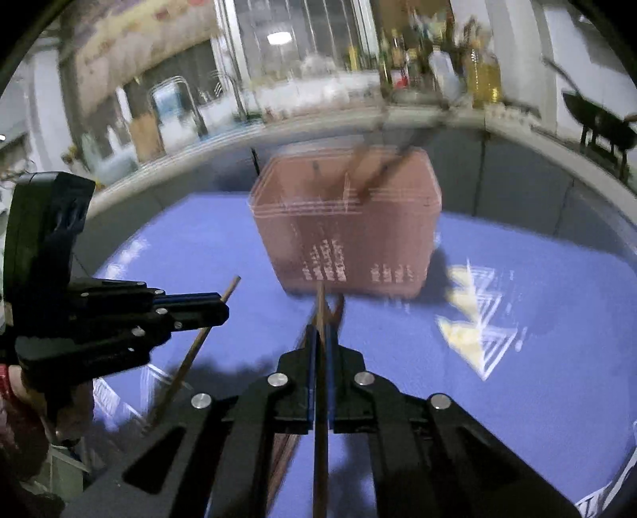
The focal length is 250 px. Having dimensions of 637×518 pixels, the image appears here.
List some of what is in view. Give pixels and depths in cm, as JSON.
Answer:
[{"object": "basket", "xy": [350, 222], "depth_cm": 19.0}]

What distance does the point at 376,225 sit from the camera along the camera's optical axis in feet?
0.616

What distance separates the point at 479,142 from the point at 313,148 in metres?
0.552

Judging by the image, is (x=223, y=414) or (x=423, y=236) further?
(x=423, y=236)

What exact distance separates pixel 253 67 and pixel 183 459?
143.8 cm

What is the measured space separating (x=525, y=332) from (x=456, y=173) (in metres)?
0.684

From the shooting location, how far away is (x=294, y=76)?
33.77 inches

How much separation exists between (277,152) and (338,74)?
642 millimetres

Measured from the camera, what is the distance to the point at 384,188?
0.821 feet

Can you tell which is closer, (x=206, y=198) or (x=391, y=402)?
(x=391, y=402)

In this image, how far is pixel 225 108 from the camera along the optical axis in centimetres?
91.3

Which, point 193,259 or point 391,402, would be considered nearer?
point 391,402

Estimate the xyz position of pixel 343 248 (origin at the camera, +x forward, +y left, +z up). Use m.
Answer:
(0.210, -0.020, 0.021)

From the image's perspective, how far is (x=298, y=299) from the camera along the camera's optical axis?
0.835 ft

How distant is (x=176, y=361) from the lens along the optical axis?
0.701 feet

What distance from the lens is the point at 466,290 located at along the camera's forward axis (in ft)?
0.739

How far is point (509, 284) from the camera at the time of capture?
21.8 centimetres

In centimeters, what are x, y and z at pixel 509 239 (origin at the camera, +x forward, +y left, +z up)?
(27.5, -27.1, 4.9)
